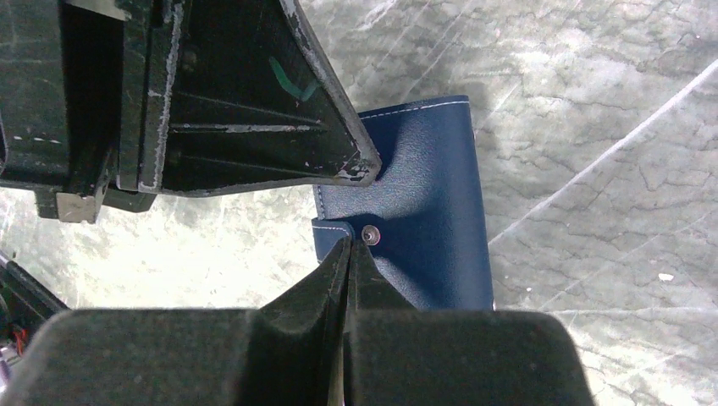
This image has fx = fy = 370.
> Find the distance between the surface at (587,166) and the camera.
14.1 centimeters
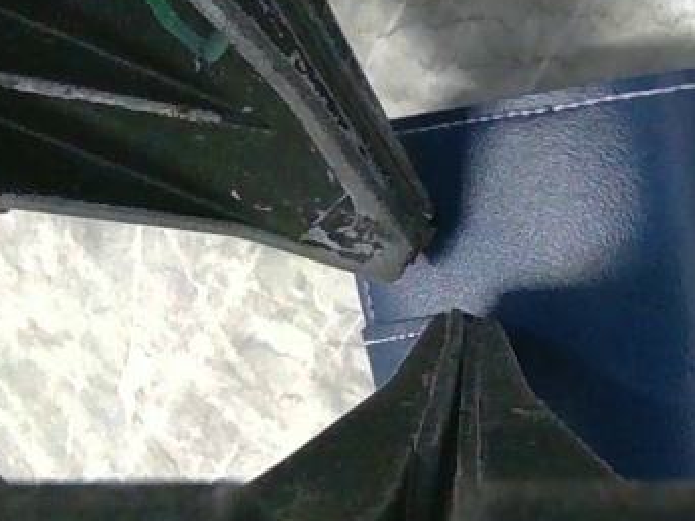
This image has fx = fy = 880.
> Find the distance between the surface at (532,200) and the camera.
14.1 centimeters
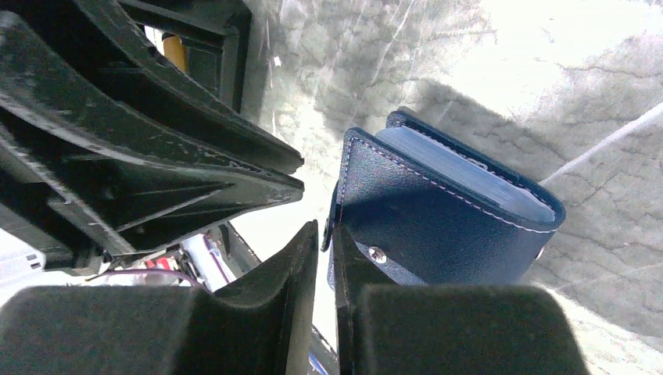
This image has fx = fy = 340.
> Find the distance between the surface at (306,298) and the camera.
9.9 centimeters
